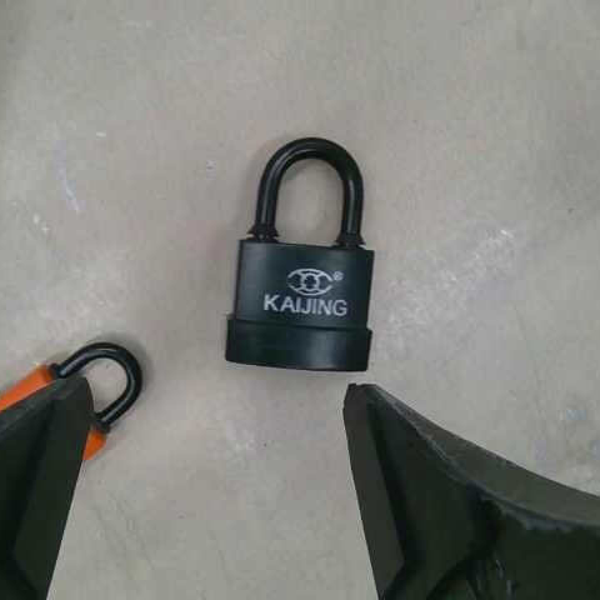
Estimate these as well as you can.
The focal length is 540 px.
A robot computes the horizontal offset from the black padlock at <304, 284> to the orange padlock at <98, 350> in image pixels, with x increasing rightward. Is that offset negative or positive?
A. negative B. positive
A.
Packing a shelf left to right in the order shown in the photo, does the black padlock at <304, 284> go in after or before the orange padlock at <98, 350>?
A. after B. before
A.
